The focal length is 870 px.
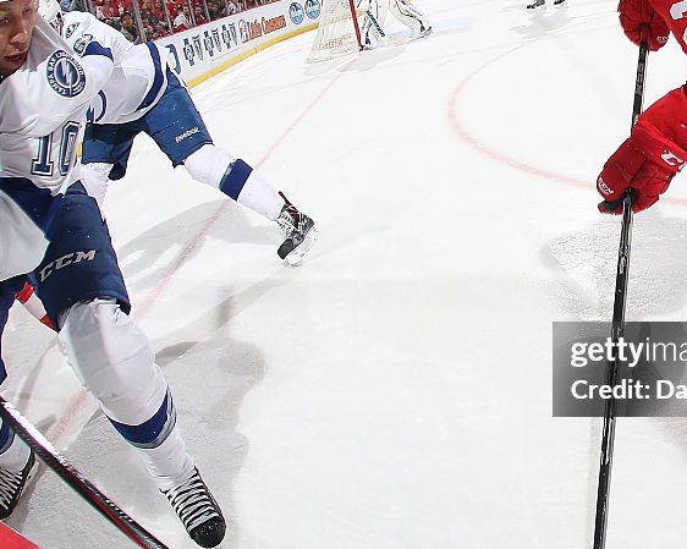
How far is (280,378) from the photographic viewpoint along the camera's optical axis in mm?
2752

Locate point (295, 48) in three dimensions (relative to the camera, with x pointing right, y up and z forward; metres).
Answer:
(-0.59, 2.77, 10.57)

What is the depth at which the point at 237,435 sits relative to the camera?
249cm

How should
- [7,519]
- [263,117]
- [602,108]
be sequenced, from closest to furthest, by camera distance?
1. [7,519]
2. [602,108]
3. [263,117]

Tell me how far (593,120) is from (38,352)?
3232 mm

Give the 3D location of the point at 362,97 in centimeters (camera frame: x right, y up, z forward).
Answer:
(15, 137, 663)

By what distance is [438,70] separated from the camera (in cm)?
716

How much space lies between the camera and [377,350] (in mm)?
2804

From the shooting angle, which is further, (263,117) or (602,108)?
(263,117)

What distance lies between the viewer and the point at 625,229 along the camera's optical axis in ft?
7.54

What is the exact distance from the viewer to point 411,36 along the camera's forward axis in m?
9.40

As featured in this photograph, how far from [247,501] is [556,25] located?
7.24 meters

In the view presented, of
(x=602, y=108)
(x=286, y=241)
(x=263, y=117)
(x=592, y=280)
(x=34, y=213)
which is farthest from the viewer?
(x=263, y=117)

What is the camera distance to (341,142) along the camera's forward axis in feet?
17.8

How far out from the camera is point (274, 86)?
7967 millimetres

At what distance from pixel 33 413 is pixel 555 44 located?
5.81 metres

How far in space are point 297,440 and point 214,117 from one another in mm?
5026

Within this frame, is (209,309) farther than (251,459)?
Yes

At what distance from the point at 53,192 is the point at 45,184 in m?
0.04

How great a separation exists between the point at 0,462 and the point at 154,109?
1.64 meters

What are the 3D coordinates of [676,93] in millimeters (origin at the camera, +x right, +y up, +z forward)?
(845, 458, 2110)

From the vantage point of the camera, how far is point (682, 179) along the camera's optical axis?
3.79 meters

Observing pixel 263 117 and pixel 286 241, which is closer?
pixel 286 241
